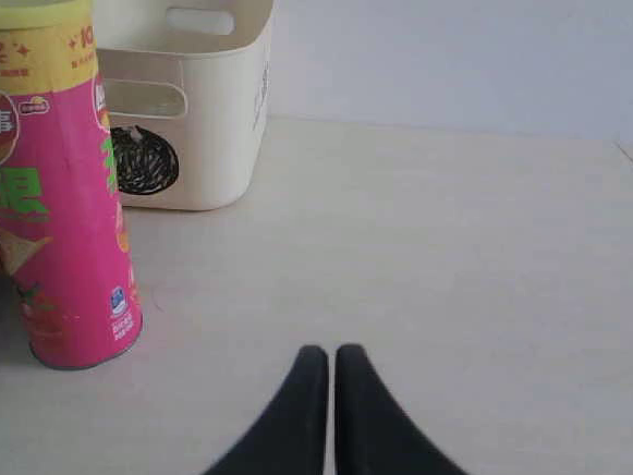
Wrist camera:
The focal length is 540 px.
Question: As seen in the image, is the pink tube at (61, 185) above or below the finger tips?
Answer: In the image, the pink tube at (61, 185) is above the finger tips.

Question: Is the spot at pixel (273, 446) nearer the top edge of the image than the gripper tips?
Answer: No.

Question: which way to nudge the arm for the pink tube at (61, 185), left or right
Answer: I'd say left.

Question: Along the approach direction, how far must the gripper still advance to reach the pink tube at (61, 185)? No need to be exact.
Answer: Around 15 cm to go.

